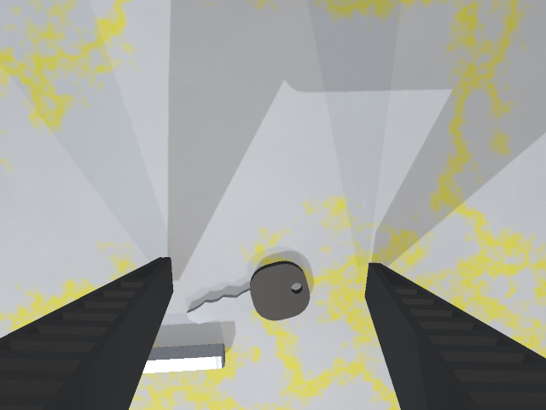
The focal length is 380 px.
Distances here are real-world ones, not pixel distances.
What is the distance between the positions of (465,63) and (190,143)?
0.309ft

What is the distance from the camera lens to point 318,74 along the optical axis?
4.83 inches

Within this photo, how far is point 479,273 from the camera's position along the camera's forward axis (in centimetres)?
13.8

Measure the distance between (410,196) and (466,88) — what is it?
0.131 ft

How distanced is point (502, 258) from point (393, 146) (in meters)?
0.059

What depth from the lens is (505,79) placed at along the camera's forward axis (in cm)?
12.5

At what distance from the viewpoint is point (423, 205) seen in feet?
0.434

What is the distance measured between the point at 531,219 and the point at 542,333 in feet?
0.151

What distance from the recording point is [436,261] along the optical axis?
0.448 feet

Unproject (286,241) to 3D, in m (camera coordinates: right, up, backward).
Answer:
(0.005, -0.013, -0.133)

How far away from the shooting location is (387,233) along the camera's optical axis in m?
0.134

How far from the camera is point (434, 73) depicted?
12.4 cm

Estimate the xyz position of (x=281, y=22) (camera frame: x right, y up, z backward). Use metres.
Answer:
(0.003, 0.058, -0.119)

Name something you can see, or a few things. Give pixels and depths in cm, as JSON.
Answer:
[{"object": "key", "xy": [261, 295], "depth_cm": 13.2}]

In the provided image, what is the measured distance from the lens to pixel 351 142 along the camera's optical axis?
0.127 metres
